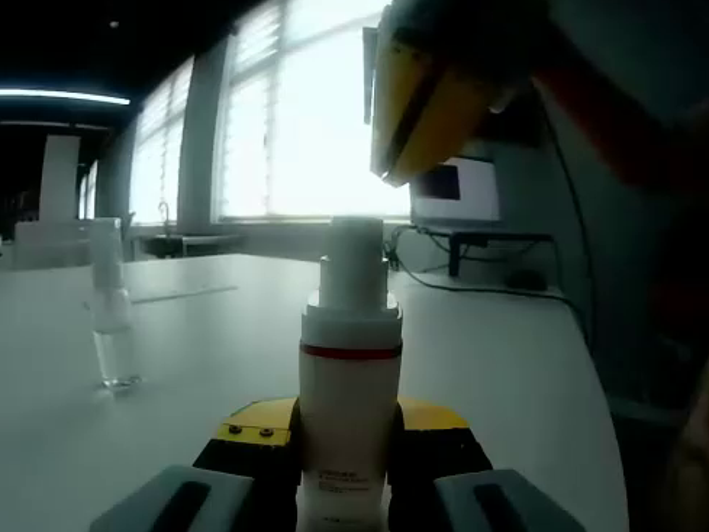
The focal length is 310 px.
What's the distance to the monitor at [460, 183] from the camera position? 37.2 in
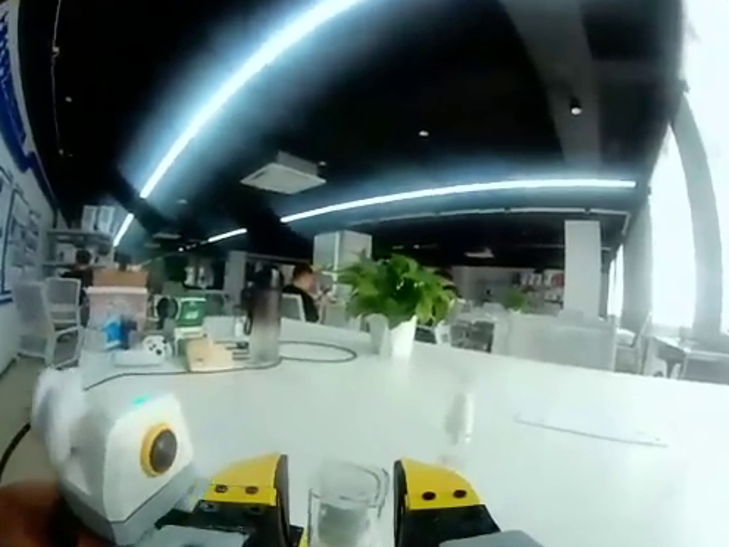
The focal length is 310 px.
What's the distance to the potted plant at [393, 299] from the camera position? 34.5 in
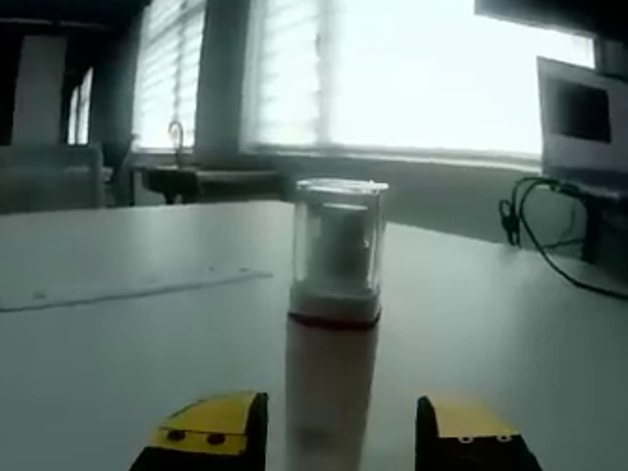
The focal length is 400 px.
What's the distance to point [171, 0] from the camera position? 114.5 in
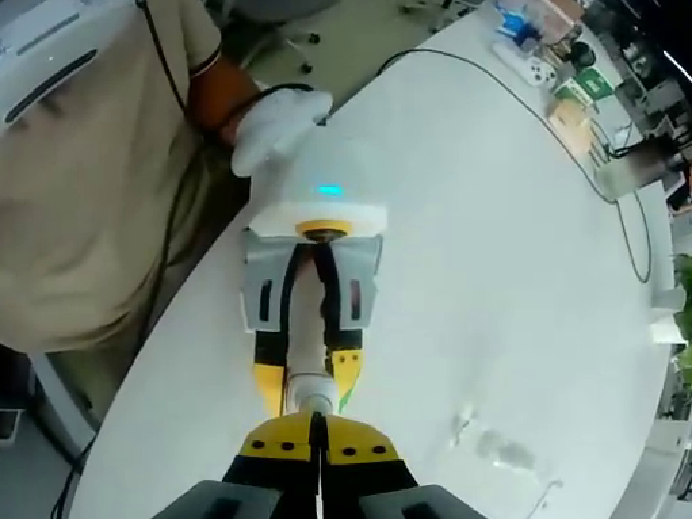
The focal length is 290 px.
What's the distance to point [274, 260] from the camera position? 7.0 in
